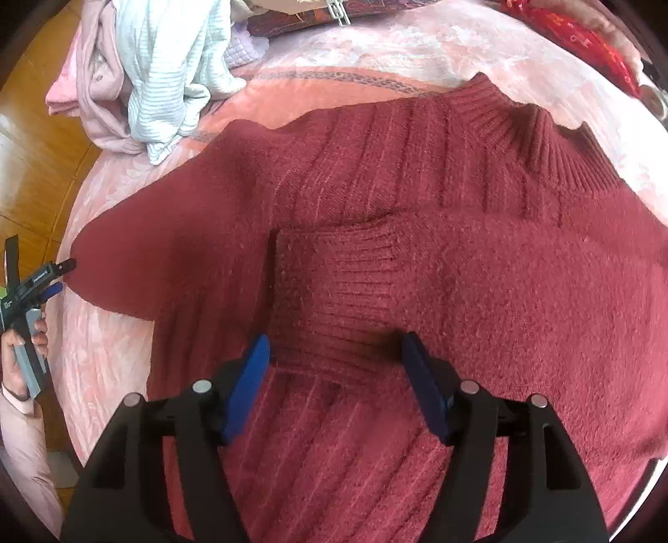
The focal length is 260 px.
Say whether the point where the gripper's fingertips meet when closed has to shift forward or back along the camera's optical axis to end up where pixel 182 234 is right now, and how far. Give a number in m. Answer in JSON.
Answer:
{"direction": "forward", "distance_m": 0.043}

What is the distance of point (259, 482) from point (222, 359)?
8.3cm

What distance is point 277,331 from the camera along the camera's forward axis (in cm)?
13.2

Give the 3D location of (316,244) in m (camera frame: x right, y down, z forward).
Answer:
(-0.010, -0.016, 0.132)

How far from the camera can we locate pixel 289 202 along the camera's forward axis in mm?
142

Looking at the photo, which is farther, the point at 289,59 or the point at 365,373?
the point at 289,59

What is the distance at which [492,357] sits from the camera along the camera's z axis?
0.346ft

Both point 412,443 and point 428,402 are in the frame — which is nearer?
point 428,402

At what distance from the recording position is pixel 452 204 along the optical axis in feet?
0.417

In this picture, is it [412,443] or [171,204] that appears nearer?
[412,443]

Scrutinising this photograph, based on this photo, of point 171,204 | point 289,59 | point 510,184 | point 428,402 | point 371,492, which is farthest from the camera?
point 289,59

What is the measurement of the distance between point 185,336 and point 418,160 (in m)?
0.186

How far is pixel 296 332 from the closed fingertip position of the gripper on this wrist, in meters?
0.022

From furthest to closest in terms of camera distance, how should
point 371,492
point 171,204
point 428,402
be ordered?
point 171,204 → point 371,492 → point 428,402

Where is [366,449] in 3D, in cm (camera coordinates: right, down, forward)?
(1.6, 8.9, 10.9)

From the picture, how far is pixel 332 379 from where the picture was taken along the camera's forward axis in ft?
0.396

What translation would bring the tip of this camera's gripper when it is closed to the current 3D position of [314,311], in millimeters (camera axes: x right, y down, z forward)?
(-12, -18, 0)

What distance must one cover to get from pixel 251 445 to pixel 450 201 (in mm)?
181

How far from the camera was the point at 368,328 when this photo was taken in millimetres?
123

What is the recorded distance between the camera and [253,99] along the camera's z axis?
8.62 inches

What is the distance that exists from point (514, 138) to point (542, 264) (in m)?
0.090

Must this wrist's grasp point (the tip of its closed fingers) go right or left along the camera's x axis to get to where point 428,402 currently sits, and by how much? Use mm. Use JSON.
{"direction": "right", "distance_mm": 32}

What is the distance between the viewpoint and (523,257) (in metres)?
0.111

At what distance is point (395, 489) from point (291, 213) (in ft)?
0.547

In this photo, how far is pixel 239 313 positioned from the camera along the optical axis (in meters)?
0.142

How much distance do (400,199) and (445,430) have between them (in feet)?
0.369

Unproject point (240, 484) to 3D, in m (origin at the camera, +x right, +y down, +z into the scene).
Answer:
(-0.062, 0.137, 0.117)
